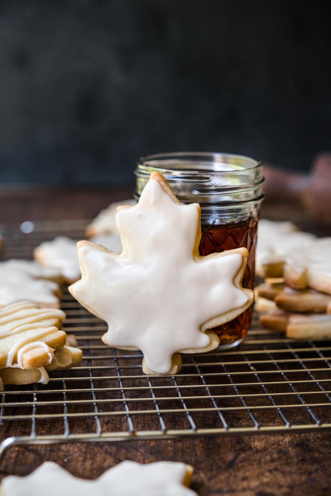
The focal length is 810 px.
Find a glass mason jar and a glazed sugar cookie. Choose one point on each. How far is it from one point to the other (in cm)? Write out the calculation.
Glass mason jar: at (218, 208), depth ~ 41.6 cm
Glazed sugar cookie: at (161, 282), depth ~ 39.3 cm
Gap across the image ~ 4.7 cm
Depth gap = 41.6 - 39.3 = 2.3 cm
Distance = sqrt(gap across the image**2 + depth gap**2) = sqrt(4.7**2 + 2.3**2) = 5.2 cm
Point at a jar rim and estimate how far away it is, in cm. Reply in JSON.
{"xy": [197, 163], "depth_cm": 47.0}
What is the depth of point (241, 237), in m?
0.43
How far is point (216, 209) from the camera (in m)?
0.42
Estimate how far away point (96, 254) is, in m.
0.40
